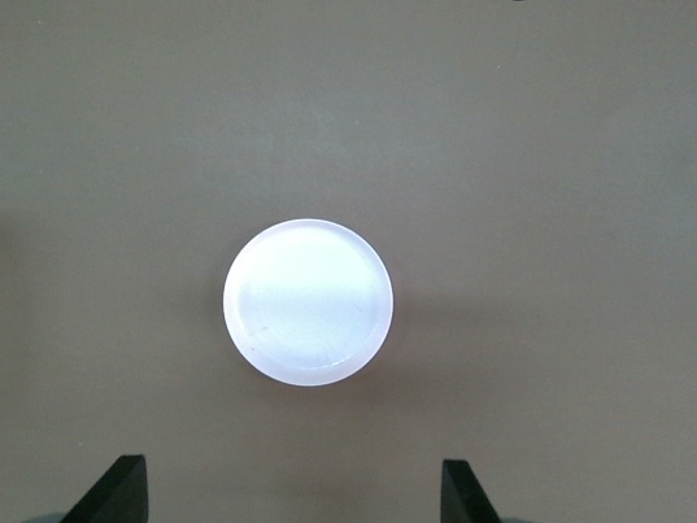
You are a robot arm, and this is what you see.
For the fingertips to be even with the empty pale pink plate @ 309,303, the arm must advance 15.5 inches.
